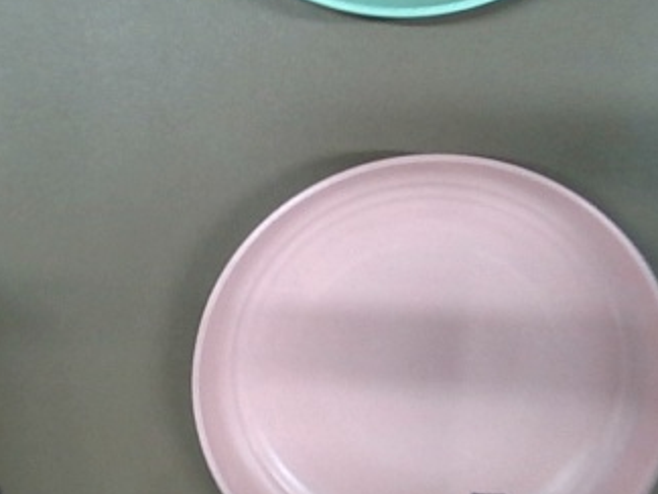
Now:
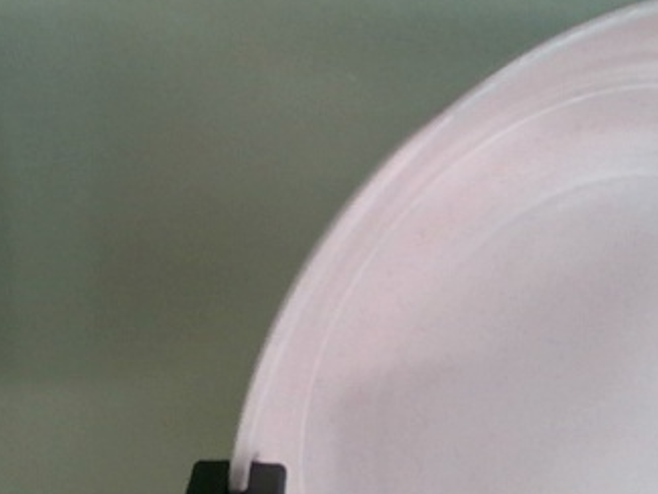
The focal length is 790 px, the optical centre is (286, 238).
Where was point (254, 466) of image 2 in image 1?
on the gripper
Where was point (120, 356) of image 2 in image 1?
out of view
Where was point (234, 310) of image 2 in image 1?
out of view
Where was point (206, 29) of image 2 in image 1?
out of view
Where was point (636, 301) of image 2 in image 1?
out of view
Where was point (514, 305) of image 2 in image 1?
out of view
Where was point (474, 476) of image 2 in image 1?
out of view
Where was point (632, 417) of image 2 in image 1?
out of view
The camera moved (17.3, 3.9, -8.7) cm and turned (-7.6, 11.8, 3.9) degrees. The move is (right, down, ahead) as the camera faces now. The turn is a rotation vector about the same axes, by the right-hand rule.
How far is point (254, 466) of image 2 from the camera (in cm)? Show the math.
Same point in image 1: it moves with the camera, so can't triangulate
Depth ~ 15.5 cm
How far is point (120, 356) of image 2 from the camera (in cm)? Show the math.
Same point in image 1: out of view, so can't triangulate
Depth ~ 49.3 cm
